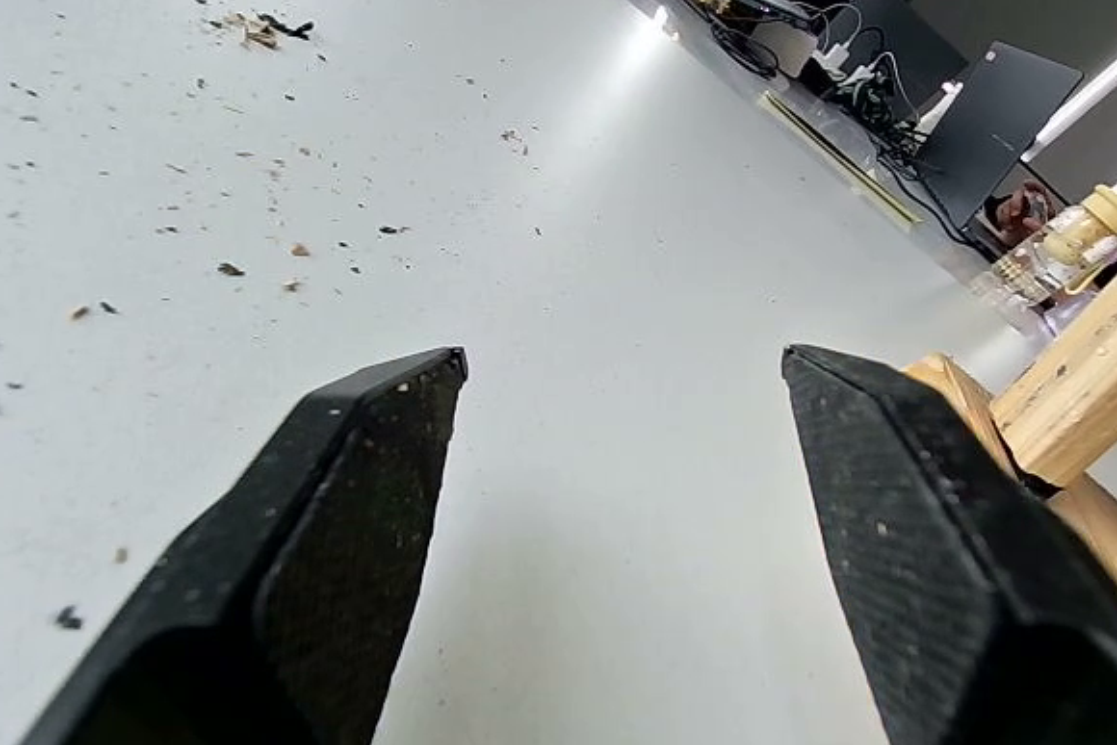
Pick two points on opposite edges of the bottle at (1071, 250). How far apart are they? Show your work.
Physical size ≈ 8.5 cm
Edges: (1050, 222), (1092, 277)
Size in the image = √((1092 - 1050)² + (277 - 222)²) = 69 px
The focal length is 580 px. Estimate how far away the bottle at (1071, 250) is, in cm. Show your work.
Depth = focal length · physical size / size in the image = 580 · 8.5 / 69 = 71.4 cm
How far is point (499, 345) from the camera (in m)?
0.131
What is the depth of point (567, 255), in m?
0.170
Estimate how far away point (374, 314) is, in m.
0.117
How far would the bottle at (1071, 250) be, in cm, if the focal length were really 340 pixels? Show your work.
Depth = focal length · physical size / size in the image = 340 · 8.5 / 69 = 41.9 cm
